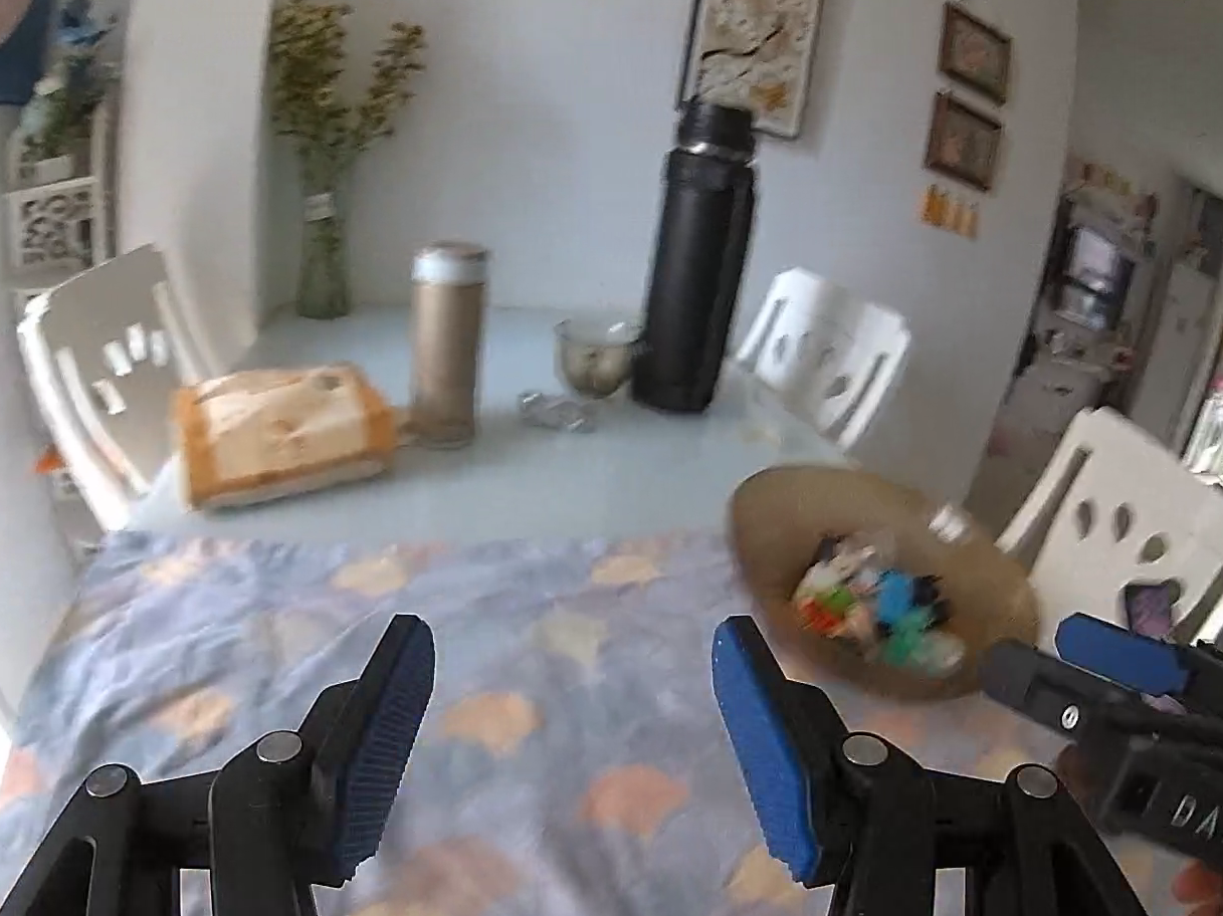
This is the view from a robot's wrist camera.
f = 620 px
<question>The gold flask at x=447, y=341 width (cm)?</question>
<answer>6.7 centimeters.</answer>
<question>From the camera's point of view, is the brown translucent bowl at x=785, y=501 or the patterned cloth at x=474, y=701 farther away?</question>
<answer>The brown translucent bowl.</answer>
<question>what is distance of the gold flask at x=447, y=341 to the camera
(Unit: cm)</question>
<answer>56.8 centimeters.</answer>
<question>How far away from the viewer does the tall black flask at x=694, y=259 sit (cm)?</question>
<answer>67.1 centimeters.</answer>
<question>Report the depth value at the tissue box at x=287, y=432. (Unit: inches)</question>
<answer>18.9 inches.</answer>
